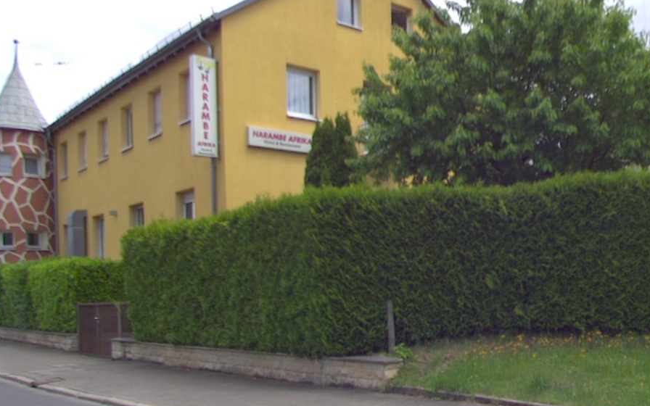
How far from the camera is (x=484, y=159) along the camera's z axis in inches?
456

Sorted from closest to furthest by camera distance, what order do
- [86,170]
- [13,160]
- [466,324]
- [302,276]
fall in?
[466,324] < [302,276] < [86,170] < [13,160]

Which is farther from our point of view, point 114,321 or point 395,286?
point 114,321

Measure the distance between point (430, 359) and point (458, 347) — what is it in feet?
1.63

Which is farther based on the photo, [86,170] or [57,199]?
[57,199]

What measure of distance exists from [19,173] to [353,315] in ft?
81.4

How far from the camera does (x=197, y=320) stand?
47.4ft

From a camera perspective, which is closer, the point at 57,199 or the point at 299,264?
the point at 299,264

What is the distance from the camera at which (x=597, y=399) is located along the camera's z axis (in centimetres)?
789

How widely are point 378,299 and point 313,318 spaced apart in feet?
3.50

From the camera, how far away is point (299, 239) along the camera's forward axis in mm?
11527

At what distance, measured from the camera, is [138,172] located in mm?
24944

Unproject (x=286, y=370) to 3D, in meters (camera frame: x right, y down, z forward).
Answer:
(-0.62, 2.71, 12.07)

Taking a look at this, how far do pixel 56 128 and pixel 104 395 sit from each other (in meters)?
21.4

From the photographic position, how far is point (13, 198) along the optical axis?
31.9m

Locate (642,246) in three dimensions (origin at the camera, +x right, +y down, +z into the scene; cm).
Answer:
(459, 57, 994)

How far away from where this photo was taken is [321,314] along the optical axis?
36.1ft

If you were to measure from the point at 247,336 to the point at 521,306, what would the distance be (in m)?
4.99

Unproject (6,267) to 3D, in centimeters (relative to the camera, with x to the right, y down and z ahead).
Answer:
(-1249, 261, 3143)

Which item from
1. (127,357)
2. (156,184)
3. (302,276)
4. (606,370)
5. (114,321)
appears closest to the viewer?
(606,370)

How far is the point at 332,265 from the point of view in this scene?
36.0ft

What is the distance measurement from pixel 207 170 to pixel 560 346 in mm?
12638

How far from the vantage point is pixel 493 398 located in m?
8.58
